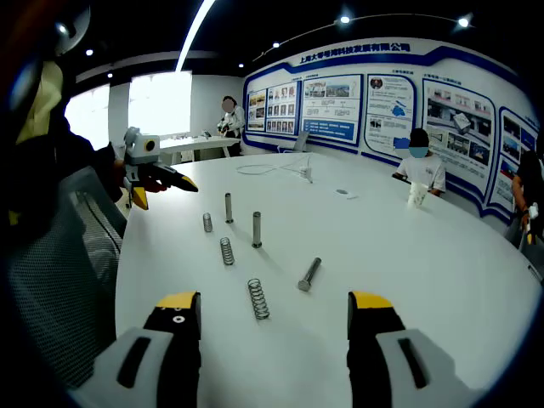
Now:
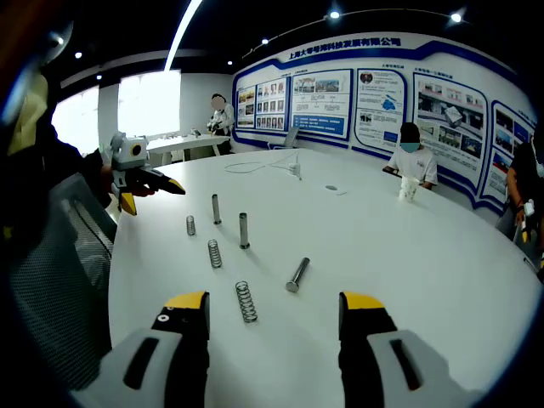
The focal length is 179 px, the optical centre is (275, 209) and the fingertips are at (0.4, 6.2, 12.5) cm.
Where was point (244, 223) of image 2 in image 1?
[257, 222]
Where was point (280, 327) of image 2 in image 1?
[291, 325]
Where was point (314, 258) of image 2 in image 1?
[325, 258]
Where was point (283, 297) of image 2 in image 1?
[295, 296]
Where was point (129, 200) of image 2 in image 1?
[141, 194]
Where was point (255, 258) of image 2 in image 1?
[267, 257]
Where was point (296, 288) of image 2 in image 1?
[308, 287]
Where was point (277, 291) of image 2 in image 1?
[289, 289]
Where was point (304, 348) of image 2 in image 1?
[313, 348]
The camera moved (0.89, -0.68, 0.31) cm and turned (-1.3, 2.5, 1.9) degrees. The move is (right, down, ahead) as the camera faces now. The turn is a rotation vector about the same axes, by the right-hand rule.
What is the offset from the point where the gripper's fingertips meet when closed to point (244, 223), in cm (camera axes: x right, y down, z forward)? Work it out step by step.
Same point in image 1: (257, 222)
Lens distortion: small
Corrected for the turn = (257, 222) rotated by (1.3, -2.5, -1.9) degrees = (249, 219)
Disparity in x = 249 - 244 = 5 px, too small to triangulate
Depth by eye: about 25.9 cm
Right of the camera = (x - centre x) * depth / focal length = (244 - 275) * 25.9 / 179 = -4.5 cm
Down from the camera = (y - centre y) * depth / focal length = (223 - 209) * 25.9 / 179 = 2.0 cm
From the fingertips = (right, down, depth) - fingertips = (-4.5, 2.0, 25.9) - (0.4, 6.2, 12.5) = (-4.9, -4.2, 13.4) cm
Is that point where the fingertips would close? no
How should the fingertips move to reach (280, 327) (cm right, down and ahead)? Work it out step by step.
Same point in image 1: (291, 325)
Lens distortion: too large to triangulate
Depth by eye: about 16.2 cm
Right of the camera: about 0.6 cm
Down from the camera: about 12.6 cm
From the fingertips = (right, down, depth) - fingertips = (0.6, 12.6, 16.2) - (0.4, 6.2, 12.5) = (0.2, 6.4, 3.7) cm
Is that point where the fingertips would close? no
